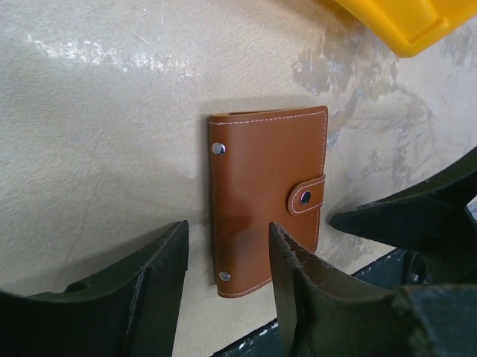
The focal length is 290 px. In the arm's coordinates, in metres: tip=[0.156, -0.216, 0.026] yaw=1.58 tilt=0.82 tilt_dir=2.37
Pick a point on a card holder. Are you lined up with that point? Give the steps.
Card holder: pixel (267, 156)
Going straight down, the gripper lands at: (223, 226)
Gap right in the picture ≈ 0.025 m
Gap up in the picture ≈ 0.035 m
Picture right, in the arm's axes = (cos(yaw), sin(yaw)) = (cos(1.58), sin(1.58)) = (-0.009, 1.000)
Picture up, in the arm's axes = (-sin(yaw), cos(yaw)) = (-1.000, -0.009)
Move = gap right × picture right + gap up × picture up = 0.025 × (-0.009, 1.000) + 0.035 × (-1.000, -0.009) = (-0.035, 0.025) m
Goal = tip + move = (0.156, -0.216) + (-0.035, 0.025) = (0.121, -0.191) m
Distance to move = √((-0.035)² + 0.025²) = 0.043 m
Lined up (within 0.02 m)? 0.043 ≥ 0.02, so no
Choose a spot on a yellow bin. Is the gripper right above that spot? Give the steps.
Yellow bin: pixel (410, 25)
Going straight down, the gripper lands at: (223, 226)
Gap right in the picture ≈ 0.112 m
Gap up in the picture ≈ 0.105 m
Picture right, in the arm's axes = (cos(yaw), sin(yaw)) = (cos(1.58), sin(1.58)) = (-0.009, 1.000)
Picture up, in the arm's axes = (-sin(yaw), cos(yaw)) = (-1.000, -0.009)
Move = gap right × picture right + gap up × picture up = 0.112 × (-0.009, 1.000) + 0.105 × (-1.000, -0.009) = (-0.106, 0.111) m
Goal = tip + move = (0.156, -0.216) + (-0.106, 0.111) = (0.050, -0.105) m
Distance to move = √((-0.106)² + 0.111²) = 0.153 m
Lined up (within 0.02 m)? 0.153 ≥ 0.02, so no
